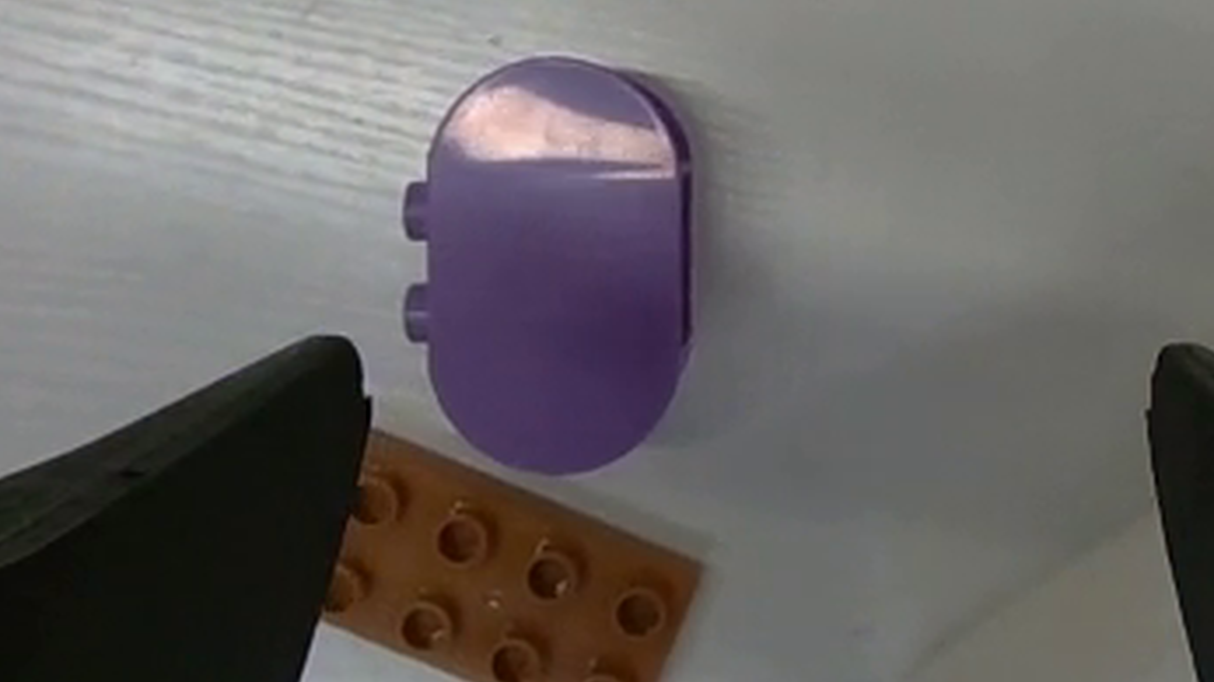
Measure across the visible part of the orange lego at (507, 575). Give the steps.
Actual size ≈ 3.3 cm
Opposite edges: (466, 676), (539, 498)
Apparent size = √((539 - 466)² + (676 - 498)²) = 192 px
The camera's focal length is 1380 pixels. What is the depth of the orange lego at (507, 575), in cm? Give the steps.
Distance = focal length · actual size / apparent size = 1380 · 3.3 / 192 = 23.7 cm
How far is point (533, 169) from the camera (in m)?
0.205
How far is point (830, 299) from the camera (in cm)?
23.8
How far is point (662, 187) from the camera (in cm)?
20.6
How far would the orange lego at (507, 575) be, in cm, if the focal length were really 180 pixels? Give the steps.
Distance = focal length · actual size / apparent size = 180 · 3.3 / 192 = 3.1 cm
